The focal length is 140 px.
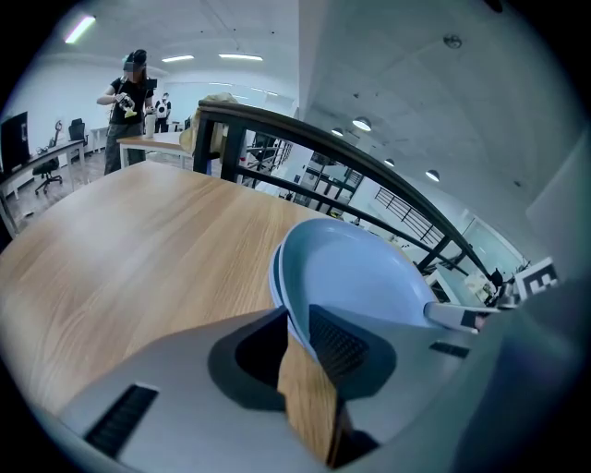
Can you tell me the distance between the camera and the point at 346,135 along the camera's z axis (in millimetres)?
4746

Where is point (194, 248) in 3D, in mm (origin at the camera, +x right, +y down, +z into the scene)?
(-157, 16, 189)

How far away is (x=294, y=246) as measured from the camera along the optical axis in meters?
0.165

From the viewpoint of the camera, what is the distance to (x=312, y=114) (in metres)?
4.422

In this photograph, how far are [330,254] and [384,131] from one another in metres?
6.019

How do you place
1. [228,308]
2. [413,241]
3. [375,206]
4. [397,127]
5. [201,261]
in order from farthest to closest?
[375,206] → [397,127] → [413,241] → [201,261] → [228,308]

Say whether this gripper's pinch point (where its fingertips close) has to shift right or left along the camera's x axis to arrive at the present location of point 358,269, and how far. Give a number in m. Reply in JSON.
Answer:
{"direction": "right", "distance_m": 0.086}

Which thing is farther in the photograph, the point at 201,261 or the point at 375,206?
the point at 375,206

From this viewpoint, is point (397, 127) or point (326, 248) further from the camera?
point (397, 127)

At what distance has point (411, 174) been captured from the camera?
4.634 meters

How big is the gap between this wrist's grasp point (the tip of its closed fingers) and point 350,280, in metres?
0.095

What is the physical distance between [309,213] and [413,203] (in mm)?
549

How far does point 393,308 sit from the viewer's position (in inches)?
6.33

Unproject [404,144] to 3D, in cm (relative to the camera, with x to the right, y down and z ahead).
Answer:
(397.9, -342.3, 376.0)

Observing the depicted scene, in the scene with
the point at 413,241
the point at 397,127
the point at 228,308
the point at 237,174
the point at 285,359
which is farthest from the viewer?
the point at 397,127

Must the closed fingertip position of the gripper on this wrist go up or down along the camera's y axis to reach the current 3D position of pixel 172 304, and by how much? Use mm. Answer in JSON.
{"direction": "down", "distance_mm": 22}

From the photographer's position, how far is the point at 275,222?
1.092 feet

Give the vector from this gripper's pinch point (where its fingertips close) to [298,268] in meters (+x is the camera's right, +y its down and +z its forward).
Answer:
(-0.004, -0.018, 0.047)

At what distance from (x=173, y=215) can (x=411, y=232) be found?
6336 millimetres

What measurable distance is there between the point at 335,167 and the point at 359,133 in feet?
6.190

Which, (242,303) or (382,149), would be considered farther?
(382,149)

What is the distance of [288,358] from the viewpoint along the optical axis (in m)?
0.126

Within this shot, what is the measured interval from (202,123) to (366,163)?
64.6cm

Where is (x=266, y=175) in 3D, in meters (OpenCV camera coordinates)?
(-0.118, -0.252, 0.534)

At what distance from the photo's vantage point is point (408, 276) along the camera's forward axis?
0.185 meters

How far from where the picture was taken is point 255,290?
0.179m

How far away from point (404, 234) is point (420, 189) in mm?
6017
